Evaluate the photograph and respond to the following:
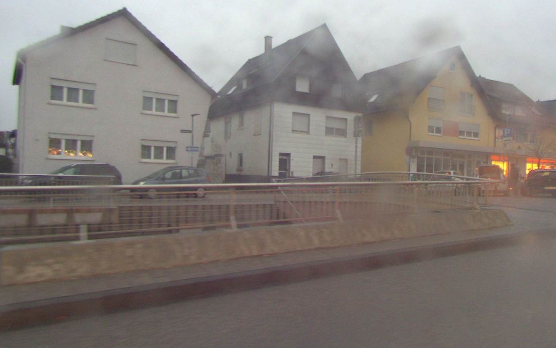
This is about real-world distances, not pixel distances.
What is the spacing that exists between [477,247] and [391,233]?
1658 millimetres

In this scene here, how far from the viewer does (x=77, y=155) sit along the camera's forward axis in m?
22.4

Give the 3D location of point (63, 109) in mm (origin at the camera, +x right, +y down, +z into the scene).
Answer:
(-11430, -3324, 21938)

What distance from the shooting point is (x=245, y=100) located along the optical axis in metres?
33.5

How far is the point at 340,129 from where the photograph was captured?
3389 cm

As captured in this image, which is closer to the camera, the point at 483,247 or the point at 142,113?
the point at 483,247

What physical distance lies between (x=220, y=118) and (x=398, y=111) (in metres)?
16.3

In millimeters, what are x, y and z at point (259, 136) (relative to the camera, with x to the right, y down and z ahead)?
(-1425, -2846, 31740)

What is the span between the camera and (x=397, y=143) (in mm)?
36079

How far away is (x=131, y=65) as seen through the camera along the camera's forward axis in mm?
23834

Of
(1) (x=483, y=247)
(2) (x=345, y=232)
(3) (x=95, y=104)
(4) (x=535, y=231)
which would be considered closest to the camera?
(2) (x=345, y=232)

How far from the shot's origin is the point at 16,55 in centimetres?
2088

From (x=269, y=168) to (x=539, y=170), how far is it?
56.2 ft

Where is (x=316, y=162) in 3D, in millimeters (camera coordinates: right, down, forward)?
(3079, -868, 32641)

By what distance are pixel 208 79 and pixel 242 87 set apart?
7261mm

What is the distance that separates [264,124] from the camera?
31.0 m

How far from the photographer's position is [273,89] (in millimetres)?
29897

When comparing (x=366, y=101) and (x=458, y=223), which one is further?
(x=366, y=101)

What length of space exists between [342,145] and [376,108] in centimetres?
662

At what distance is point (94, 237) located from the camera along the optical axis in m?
12.8

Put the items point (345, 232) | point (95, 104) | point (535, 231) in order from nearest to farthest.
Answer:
point (345, 232), point (535, 231), point (95, 104)

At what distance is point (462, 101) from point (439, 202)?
32.1 meters

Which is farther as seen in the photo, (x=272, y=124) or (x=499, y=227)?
(x=272, y=124)
